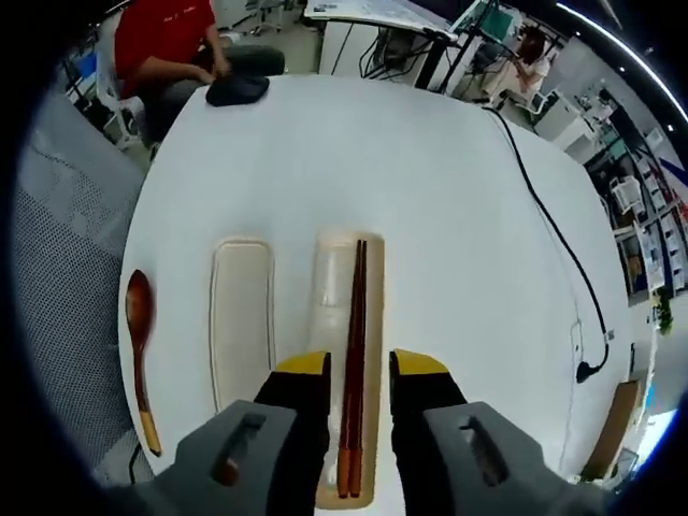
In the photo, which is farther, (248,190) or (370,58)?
(370,58)

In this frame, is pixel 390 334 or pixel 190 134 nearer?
pixel 390 334

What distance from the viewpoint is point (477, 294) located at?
8.00 inches

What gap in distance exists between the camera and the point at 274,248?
0.18m

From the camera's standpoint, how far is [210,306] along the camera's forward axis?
0.507 feet

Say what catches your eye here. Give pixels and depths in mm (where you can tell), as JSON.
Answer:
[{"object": "wooden spoon", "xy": [139, 345]}, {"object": "black cable", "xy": [559, 237]}, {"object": "cutlery case", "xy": [323, 313], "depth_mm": 170}, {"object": "pale lid", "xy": [241, 323], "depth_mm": 156}, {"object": "round white table", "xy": [452, 215], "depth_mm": 230}]

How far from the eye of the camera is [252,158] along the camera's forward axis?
0.21 meters

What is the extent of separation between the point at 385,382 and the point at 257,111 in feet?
1.10

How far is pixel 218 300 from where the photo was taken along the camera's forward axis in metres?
0.16

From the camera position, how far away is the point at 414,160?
0.816 feet

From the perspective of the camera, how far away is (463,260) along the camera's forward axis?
21.3cm

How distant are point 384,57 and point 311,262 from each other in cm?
249.7

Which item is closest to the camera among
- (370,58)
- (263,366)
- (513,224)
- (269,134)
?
(263,366)

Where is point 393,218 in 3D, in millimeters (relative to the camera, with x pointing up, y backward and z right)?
(31, -213, 36)

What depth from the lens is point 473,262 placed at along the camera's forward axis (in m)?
0.21

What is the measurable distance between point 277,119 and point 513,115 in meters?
3.32

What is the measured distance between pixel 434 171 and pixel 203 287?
271 mm

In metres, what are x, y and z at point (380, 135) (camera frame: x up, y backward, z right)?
(0.142, -0.253, 0.029)
